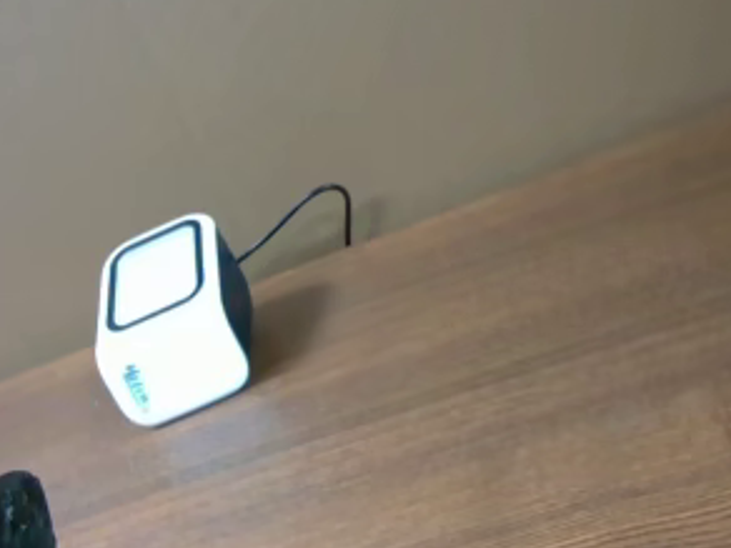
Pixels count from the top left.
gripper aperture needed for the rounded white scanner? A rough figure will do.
~102 millimeters
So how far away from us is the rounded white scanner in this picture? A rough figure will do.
~527 millimeters
